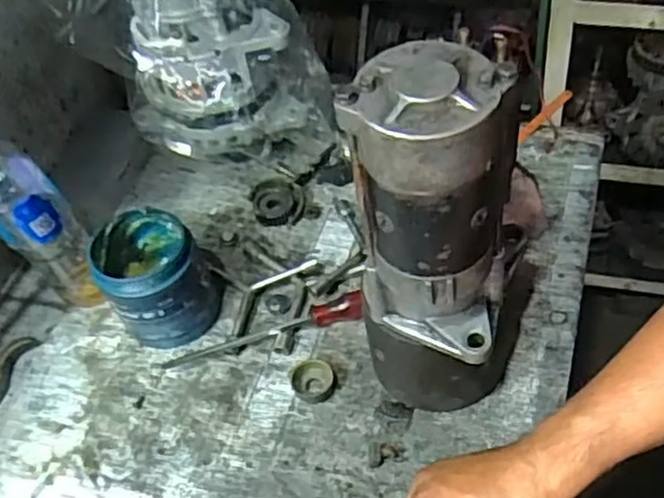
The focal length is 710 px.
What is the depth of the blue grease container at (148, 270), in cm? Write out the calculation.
Edge pixels: (115, 216), (198, 341)
Actual span ≈ 14.0 cm
Span in the image = √((198 - 115)² + (341 - 216)²) = 150 px
Depth = focal length × actual span / span in the image = 710 × 14.0 / 150 = 66.3 cm
